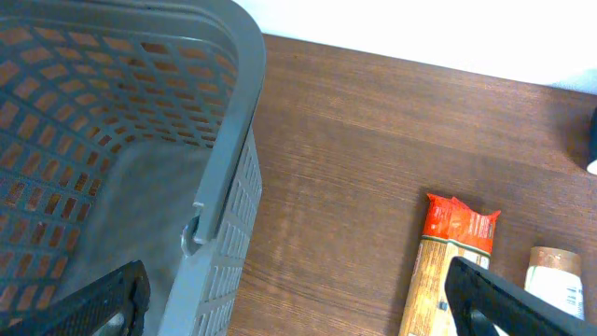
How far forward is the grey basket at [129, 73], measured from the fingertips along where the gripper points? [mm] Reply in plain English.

Ignoring sideways offset, the grey basket is ahead of the fingertips along the approach axis by 250 millimetres.

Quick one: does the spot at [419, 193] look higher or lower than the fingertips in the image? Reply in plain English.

In the image, the spot at [419, 193] appears higher than the fingertips.

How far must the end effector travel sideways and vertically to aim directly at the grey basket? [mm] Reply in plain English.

Along its own axes, the gripper should go toward the grey basket by 176 millimetres to the left and 24 millimetres up.

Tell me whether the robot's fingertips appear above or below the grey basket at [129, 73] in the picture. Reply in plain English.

In the picture, the robot's fingertips are below the grey basket at [129, 73].

